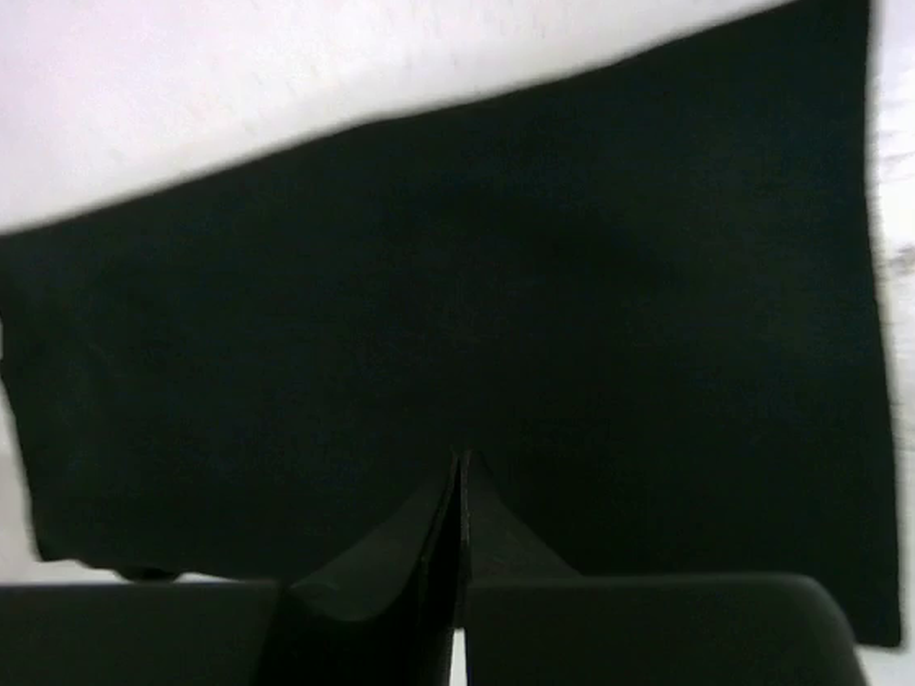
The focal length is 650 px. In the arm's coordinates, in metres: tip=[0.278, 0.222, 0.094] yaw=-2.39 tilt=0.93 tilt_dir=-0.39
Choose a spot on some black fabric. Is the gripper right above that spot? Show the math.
Black fabric: pixel (595, 280)
Spot straight below the gripper: (575, 432)
Offset right in the picture ≈ 0.008 m
Offset up in the picture ≈ 0.048 m
Picture right, in the arm's axes = (cos(yaw), sin(yaw)) = (cos(-2.39), sin(-2.39)) = (-0.731, -0.683)
Picture up, in the arm's axes = (-sin(yaw), cos(yaw)) = (0.683, -0.731)
Move = offset right · picture right + offset up · picture up = 0.008 · (-0.731, -0.683) + 0.048 · (0.683, -0.731) = (0.027, -0.041) m
Goal = tip + move = (0.278, 0.222) + (0.027, -0.041) = (0.305, 0.181) m
Distance to move = √(0.027² + (-0.041)²) = 0.049 m
Lined up (within 0.02 m)? 0.049 ≥ 0.02, so no
